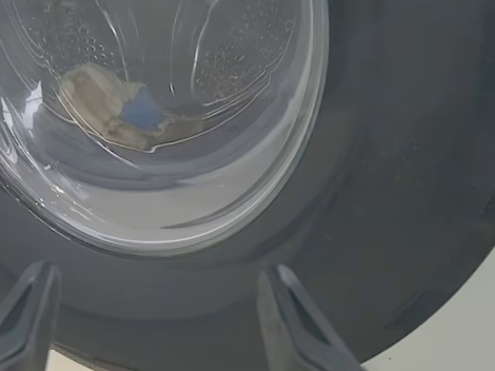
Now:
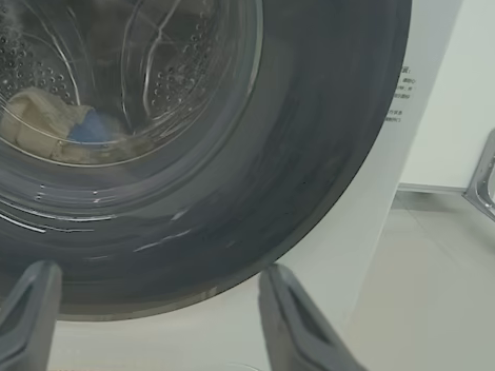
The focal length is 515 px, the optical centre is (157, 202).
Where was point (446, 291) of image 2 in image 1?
[487, 283]
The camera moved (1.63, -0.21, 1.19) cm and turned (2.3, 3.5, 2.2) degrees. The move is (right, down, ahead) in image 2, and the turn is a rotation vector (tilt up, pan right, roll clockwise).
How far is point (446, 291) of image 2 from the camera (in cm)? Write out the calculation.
In image 1: (487, 283)
Lens distortion: small
With the camera's turn undone = (487, 283) rotated by (-2.3, -3.5, -2.2) degrees = (449, 289)
Disparity in x = 449 − 446 = 3 px, too small to triangulate
Estimated depth ≈ 95.3 cm
